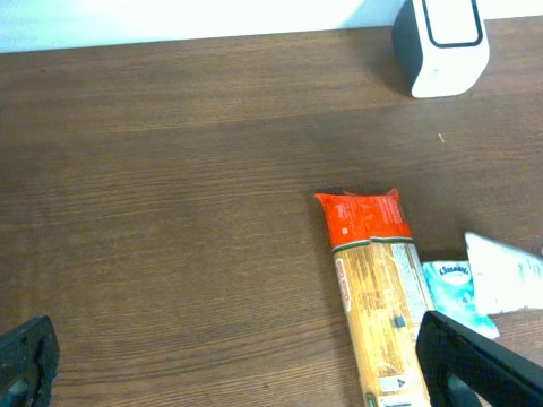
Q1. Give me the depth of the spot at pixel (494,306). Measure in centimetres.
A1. 36.8

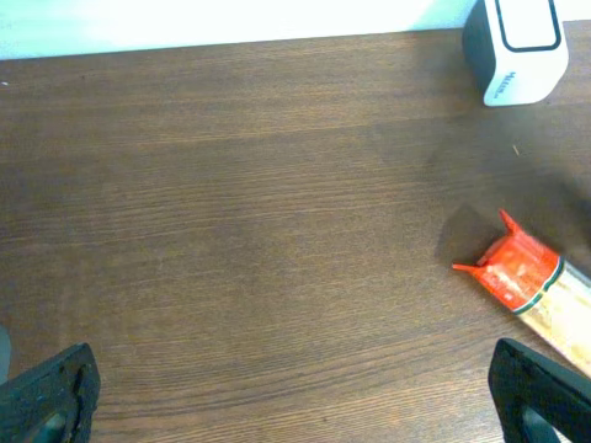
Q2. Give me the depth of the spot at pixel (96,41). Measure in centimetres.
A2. 47.7

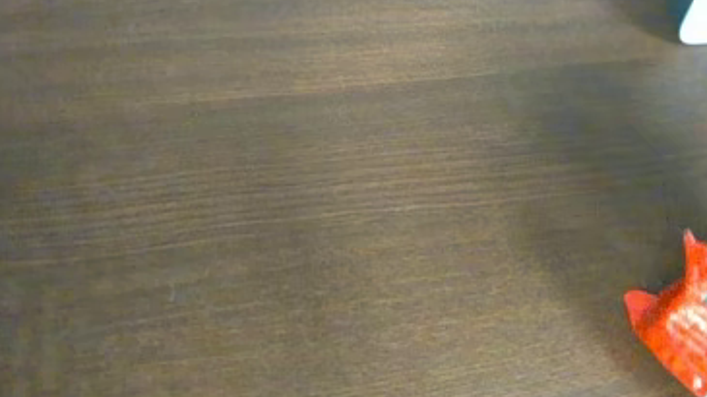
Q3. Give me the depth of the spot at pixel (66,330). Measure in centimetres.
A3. 37.0

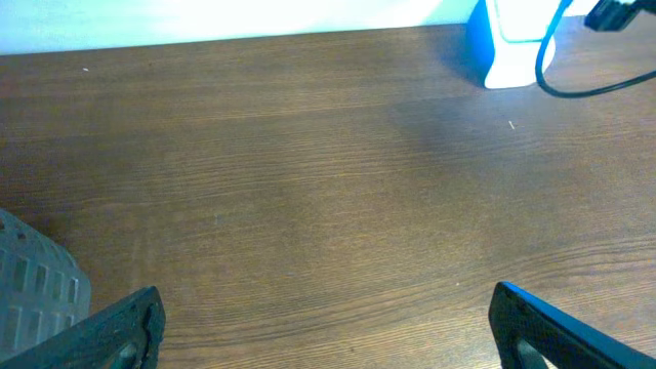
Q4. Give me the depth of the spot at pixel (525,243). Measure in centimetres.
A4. 39.0

